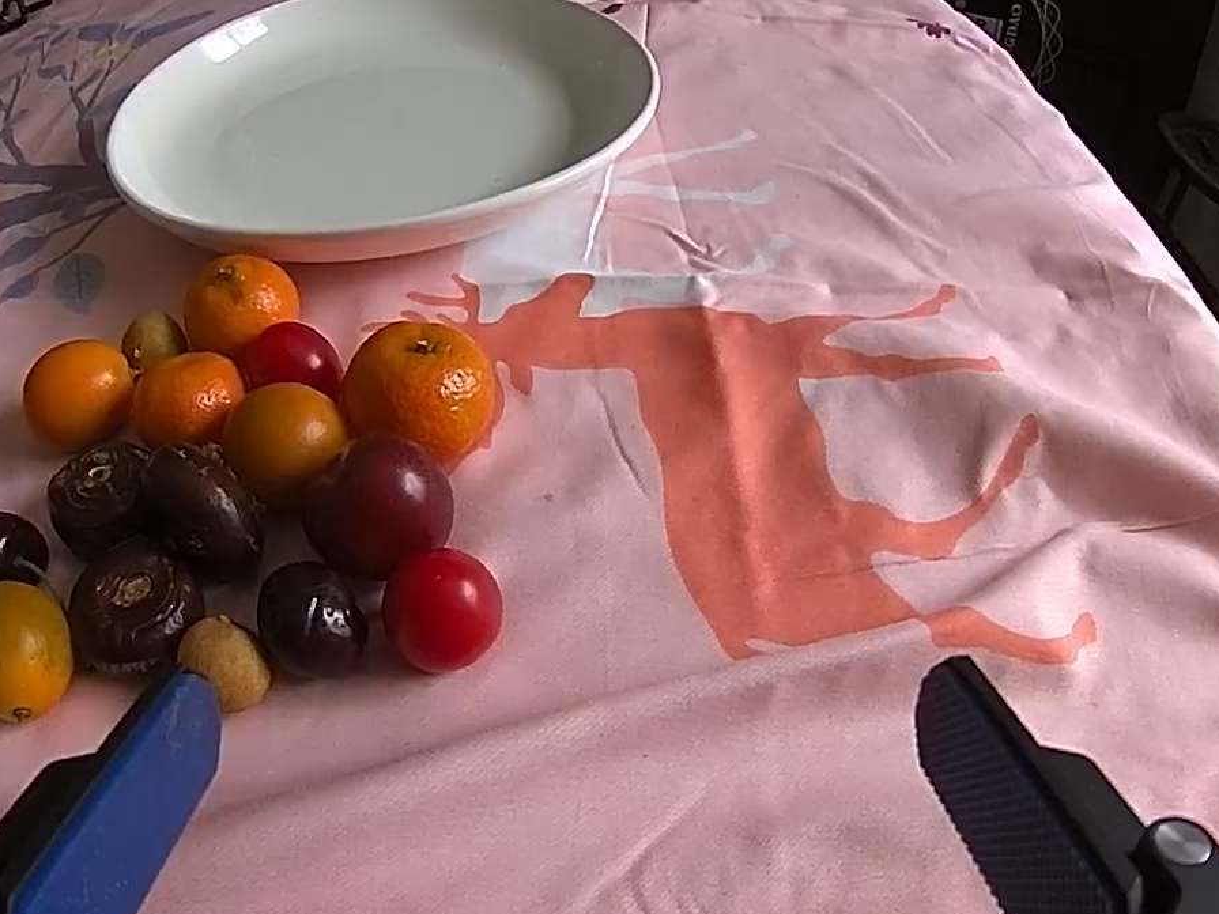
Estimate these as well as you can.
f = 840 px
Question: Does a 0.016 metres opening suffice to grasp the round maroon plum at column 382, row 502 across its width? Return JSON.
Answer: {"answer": false}

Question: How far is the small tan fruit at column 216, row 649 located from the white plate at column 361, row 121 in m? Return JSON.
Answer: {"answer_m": 0.278}

